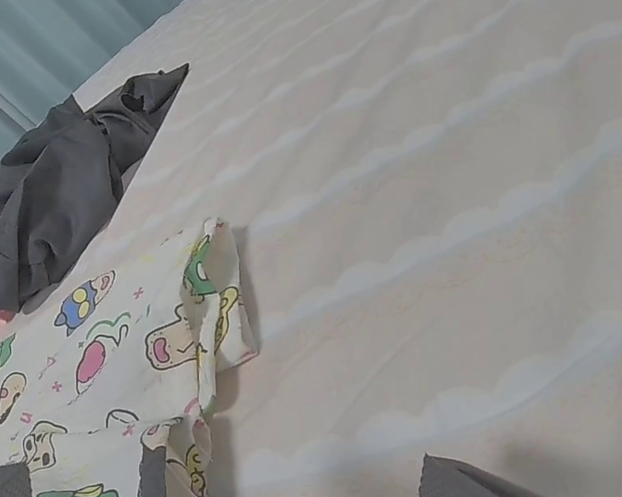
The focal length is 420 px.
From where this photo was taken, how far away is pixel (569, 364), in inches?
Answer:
About 5.5 inches.
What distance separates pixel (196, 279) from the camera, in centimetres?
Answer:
About 22.6 centimetres.
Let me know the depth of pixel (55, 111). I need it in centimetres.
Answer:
About 58.0 centimetres.
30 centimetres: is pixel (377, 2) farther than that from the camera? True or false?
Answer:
True.
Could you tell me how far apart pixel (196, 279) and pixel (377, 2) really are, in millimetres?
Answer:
About 335 millimetres.
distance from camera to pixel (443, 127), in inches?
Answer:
About 9.5 inches.
